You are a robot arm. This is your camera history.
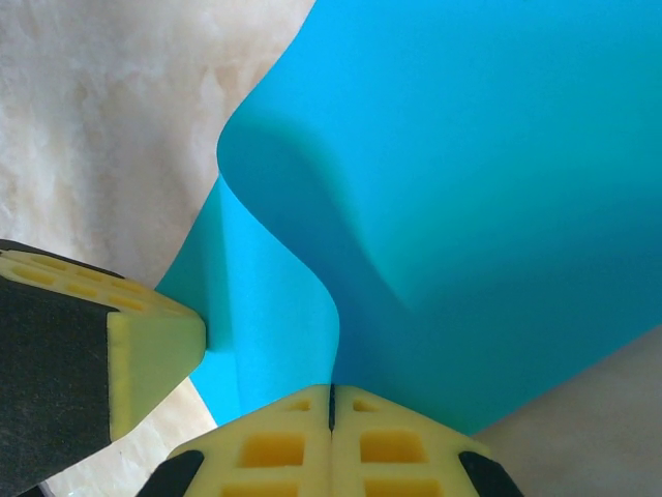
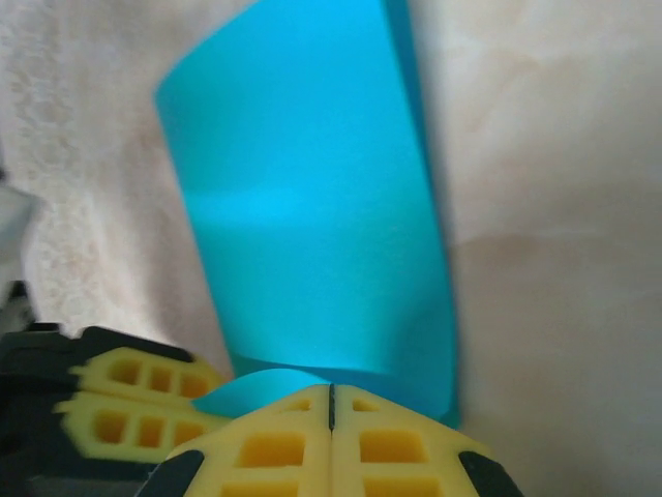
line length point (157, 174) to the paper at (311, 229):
10.5 cm
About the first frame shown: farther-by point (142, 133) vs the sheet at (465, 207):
7.1 cm
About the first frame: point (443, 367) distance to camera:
8.4 cm
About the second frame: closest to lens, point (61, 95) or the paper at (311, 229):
the paper at (311, 229)
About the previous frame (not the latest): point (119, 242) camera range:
17.0 cm
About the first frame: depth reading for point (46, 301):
9.4 cm
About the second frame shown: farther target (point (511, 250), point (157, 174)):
point (157, 174)
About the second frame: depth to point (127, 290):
23.9 cm
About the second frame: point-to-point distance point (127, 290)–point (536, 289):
22.9 cm
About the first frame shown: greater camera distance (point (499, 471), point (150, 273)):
point (150, 273)
